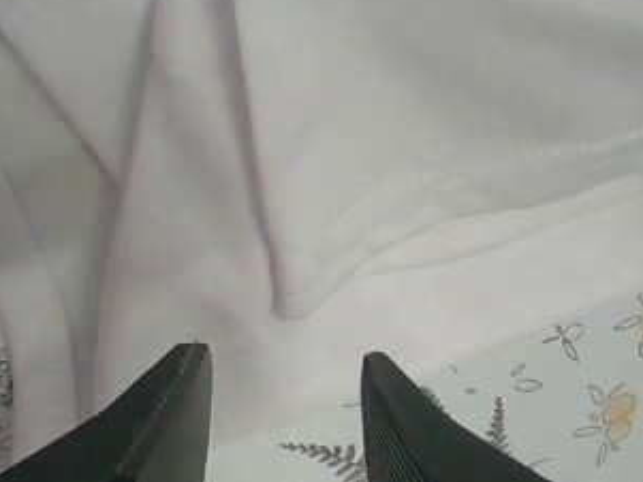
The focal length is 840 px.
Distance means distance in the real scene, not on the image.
- how far between point column 131, row 227 and point column 556, row 427
- roughly 15.6 centimeters
- Is point column 637, row 231 or is point column 131, row 227 the farther one from the camera?
- point column 637, row 231
- Along the viewing direction, how far away is point column 182, row 3?
- roughly 17.2 centimeters
- Find out if point column 556, row 427 is farther than 10 centimeters from the camera
(yes/no)
- yes
- Do you think point column 584, row 340 or point column 48, row 178 is closer to the camera?
- point column 48, row 178
- Estimate the camera's range to point column 154, row 299.
- roughly 19.8 centimeters
- What's the 3D distance point column 584, row 340 to point column 154, row 299?
- roughly 13.4 centimeters
